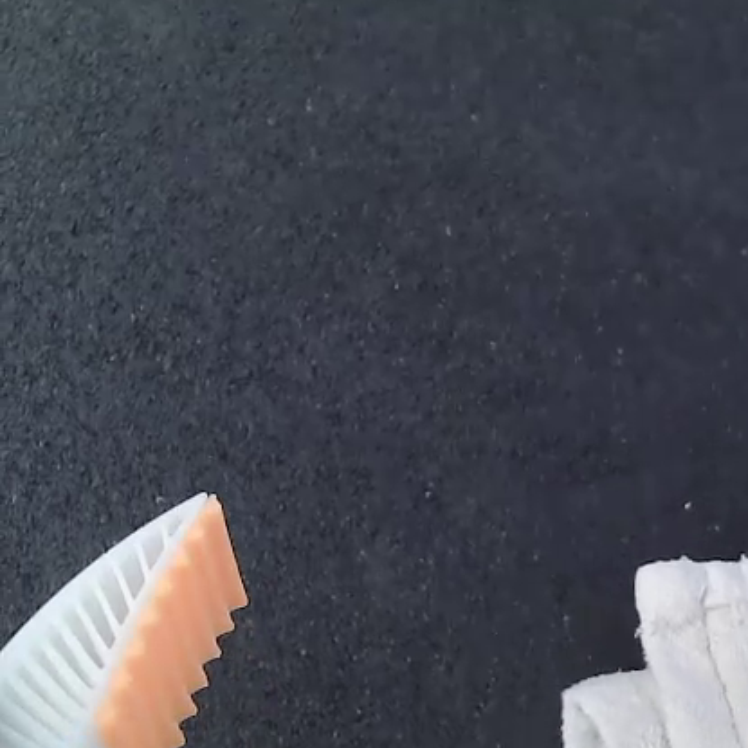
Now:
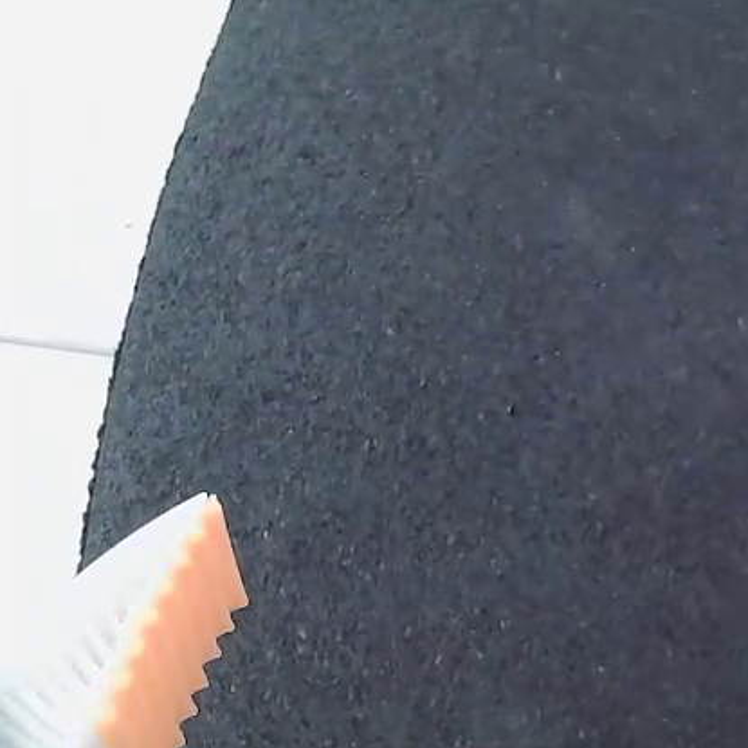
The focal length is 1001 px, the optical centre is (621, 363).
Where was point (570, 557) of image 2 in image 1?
[123, 377]
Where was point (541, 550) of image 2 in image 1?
[96, 372]
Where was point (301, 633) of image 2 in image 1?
out of view
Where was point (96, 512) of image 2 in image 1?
out of view
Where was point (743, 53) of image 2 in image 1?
out of view
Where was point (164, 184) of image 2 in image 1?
out of view
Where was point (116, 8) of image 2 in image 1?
out of view
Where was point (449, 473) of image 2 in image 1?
[18, 302]
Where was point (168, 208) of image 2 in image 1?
out of view
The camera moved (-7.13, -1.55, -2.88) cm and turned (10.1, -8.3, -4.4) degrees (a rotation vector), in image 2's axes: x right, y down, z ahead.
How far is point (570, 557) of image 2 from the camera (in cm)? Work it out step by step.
In image 1: (123, 377)
Lens distortion: too large to triangulate
Depth: about 23.8 cm
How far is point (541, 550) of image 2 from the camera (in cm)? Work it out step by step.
In image 1: (96, 372)
Lens distortion: too large to triangulate
Depth: about 23.8 cm
